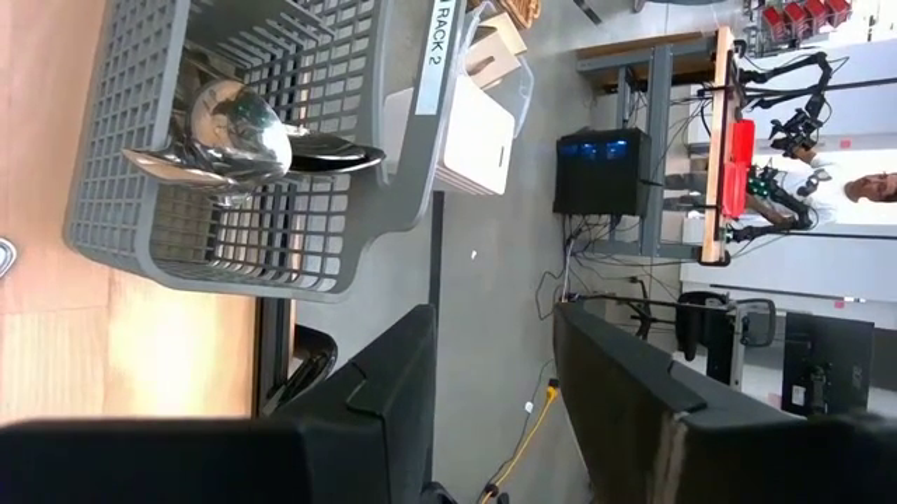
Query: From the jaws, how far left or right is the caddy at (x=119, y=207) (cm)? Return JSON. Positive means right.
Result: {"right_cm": -16.4}
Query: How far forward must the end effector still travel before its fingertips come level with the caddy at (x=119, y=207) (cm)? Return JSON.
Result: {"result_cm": 10.8}
